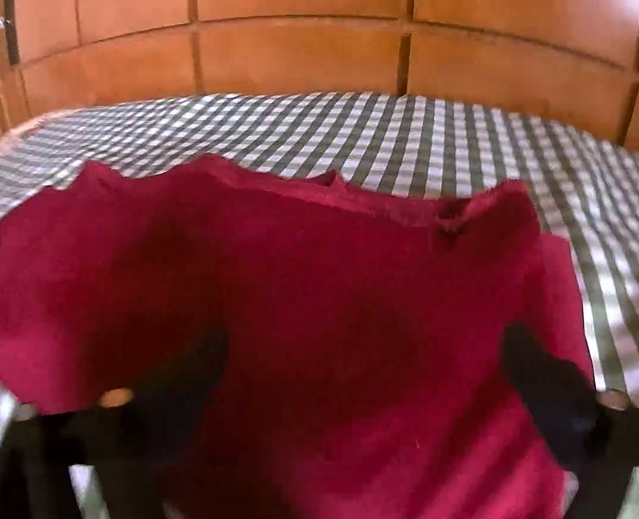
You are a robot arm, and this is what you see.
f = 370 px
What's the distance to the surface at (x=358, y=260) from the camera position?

Approx. 8.1 in

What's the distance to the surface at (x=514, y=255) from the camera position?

Approx. 7.4 in

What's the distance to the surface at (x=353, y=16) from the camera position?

Approx. 19.2 in

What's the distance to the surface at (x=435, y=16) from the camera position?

Approx. 17.7 in

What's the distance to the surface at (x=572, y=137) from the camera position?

Approx. 15.6 in

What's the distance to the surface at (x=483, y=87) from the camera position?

Approx. 19.7 in

